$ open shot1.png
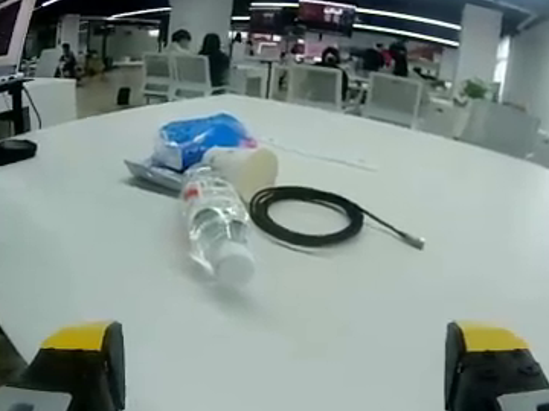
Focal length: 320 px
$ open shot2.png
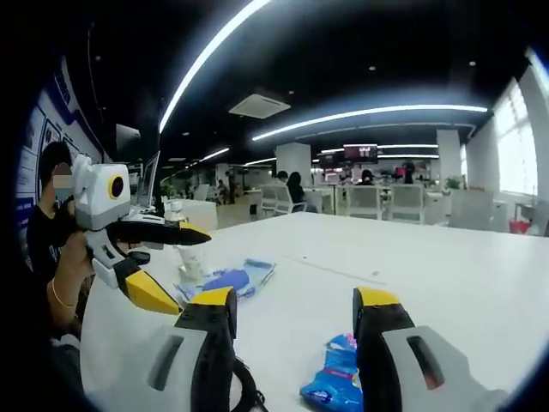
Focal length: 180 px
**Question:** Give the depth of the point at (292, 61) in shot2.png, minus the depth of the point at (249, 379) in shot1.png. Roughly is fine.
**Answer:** 180cm

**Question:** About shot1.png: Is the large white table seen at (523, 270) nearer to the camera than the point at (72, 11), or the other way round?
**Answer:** The large white table seen at (523, 270)

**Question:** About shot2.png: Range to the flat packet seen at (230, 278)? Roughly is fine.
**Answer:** Roughly 36cm

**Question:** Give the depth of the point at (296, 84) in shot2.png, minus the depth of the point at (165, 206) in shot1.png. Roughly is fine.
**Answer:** 229cm

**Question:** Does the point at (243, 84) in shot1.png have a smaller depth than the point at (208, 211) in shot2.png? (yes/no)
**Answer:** No

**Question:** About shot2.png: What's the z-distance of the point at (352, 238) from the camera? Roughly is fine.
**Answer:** Roughly 64cm

